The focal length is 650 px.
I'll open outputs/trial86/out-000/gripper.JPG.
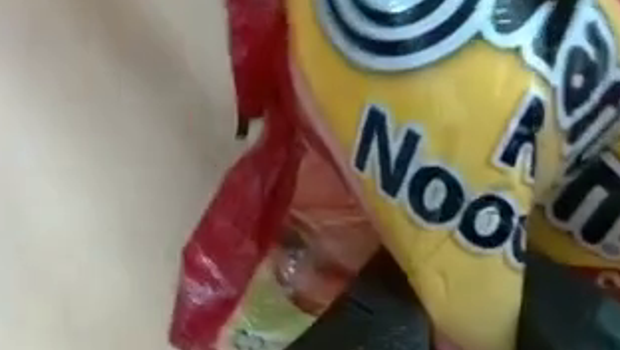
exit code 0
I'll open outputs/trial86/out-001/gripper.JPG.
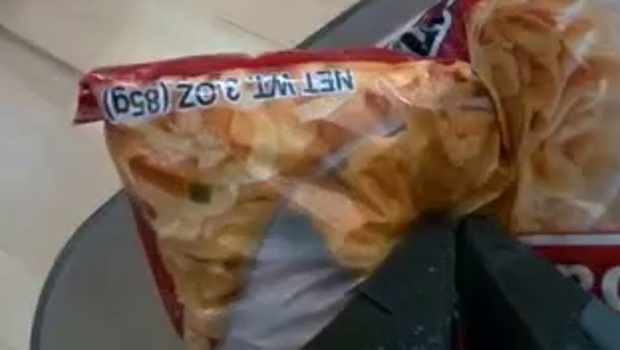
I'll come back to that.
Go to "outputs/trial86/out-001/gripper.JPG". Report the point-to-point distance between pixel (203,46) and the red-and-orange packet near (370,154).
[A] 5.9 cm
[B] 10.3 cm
B
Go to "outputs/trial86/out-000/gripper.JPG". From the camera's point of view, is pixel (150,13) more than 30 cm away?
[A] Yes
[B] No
B
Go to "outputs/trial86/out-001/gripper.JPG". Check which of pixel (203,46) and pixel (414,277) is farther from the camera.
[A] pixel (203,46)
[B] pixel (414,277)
A
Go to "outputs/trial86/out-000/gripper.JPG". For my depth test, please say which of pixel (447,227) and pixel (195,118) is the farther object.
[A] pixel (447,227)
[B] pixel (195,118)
B
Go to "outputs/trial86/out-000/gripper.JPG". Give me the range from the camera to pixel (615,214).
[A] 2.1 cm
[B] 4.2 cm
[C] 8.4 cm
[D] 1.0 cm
C
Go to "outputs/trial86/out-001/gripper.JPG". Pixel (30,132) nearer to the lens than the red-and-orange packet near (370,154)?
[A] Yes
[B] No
B
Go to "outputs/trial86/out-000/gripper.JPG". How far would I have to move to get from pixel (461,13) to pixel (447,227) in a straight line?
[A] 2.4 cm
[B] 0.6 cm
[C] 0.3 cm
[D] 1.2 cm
A
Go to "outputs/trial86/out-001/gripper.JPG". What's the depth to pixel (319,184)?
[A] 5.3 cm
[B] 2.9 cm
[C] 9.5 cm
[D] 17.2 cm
C
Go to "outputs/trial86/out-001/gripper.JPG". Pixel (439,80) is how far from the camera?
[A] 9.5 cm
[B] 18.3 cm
A
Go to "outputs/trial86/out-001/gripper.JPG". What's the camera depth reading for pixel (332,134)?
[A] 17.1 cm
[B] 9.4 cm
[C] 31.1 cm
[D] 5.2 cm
B
